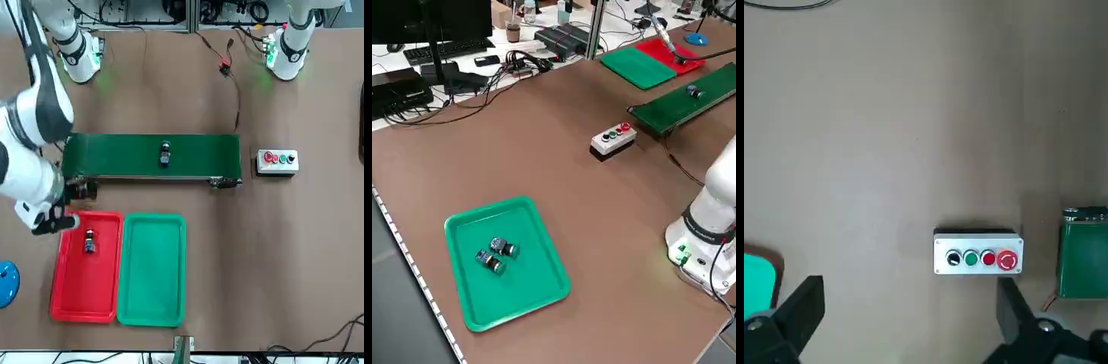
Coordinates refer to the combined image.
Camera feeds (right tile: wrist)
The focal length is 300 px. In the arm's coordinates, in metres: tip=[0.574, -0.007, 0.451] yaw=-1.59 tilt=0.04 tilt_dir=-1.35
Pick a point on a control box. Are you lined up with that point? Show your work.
Control box: at (977, 251)
Spot straight below the gripper: (919, 184)
Error right in the image ≈ 0.109 m
Error up in the image ≈ -0.121 m
Image right, in the arm's axes = (cos(yaw), sin(yaw)) = (cos(-1.59), sin(-1.59)) = (-0.019, -1.000)
Image up, in the arm's axes = (-sin(yaw), cos(yaw)) = (1.000, -0.019)
Move = error right · image right + error up · image up = 0.109 · (-0.019, -1.000) + (-0.121) · (1.000, -0.019) = (-0.123, -0.107) m
New position = tip + move = (0.574, -0.007) + (-0.123, -0.107) = (0.451, -0.114) m
Length of the move = √((-0.123)² + (-0.107)²) = 0.163 m
Lined up (within 0.02 m)? 0.163 ≥ 0.02, so no
